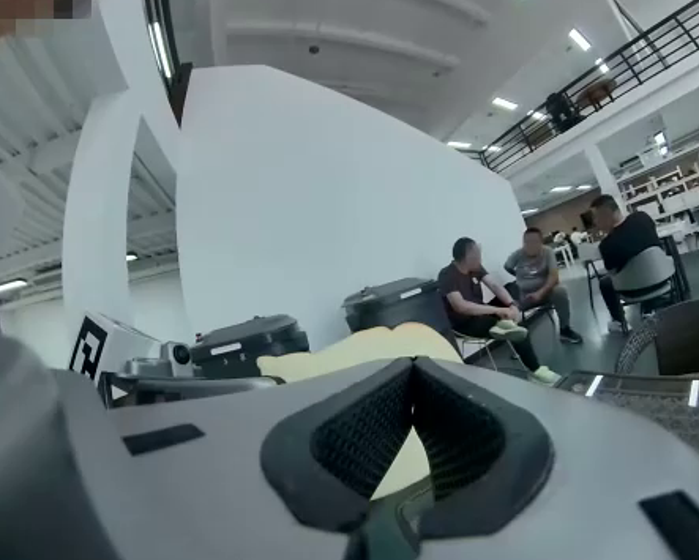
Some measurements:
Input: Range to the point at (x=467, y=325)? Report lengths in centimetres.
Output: About 163.0 centimetres
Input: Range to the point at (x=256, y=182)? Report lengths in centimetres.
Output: About 185.6 centimetres
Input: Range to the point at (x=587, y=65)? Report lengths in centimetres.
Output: About 273.1 centimetres
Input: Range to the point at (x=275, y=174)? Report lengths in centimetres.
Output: About 189.6 centimetres
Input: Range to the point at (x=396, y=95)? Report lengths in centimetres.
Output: About 536.0 centimetres
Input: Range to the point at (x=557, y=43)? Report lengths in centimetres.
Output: About 233.9 centimetres
